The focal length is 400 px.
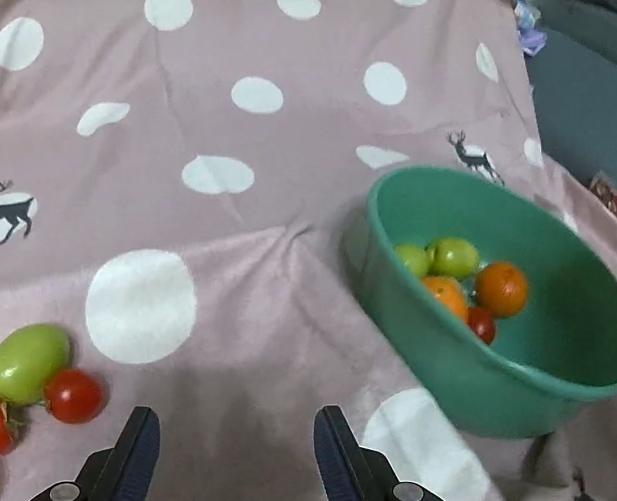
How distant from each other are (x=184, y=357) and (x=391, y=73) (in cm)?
53.2

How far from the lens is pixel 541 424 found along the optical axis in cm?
17.2

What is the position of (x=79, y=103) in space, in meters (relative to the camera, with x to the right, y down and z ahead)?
(-0.270, -0.194, 0.418)

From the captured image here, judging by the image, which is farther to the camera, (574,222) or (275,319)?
(574,222)

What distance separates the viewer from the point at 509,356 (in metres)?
0.262

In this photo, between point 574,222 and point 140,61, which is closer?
point 140,61

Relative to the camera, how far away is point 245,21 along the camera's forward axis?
1.683 ft

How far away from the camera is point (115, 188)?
1.043 ft

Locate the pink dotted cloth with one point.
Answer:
(243, 269)

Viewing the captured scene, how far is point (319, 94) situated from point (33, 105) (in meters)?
0.379

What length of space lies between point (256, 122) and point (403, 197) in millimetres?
250

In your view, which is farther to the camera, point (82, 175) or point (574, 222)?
point (574, 222)

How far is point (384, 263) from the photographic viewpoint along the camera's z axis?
200 mm

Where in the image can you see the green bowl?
(565, 381)

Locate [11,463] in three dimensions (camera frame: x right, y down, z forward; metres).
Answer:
(-0.138, 0.098, 0.132)

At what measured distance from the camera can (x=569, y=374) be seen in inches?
9.52

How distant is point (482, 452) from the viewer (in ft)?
0.629

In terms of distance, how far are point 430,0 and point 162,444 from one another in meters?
0.711

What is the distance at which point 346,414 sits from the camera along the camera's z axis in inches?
7.01
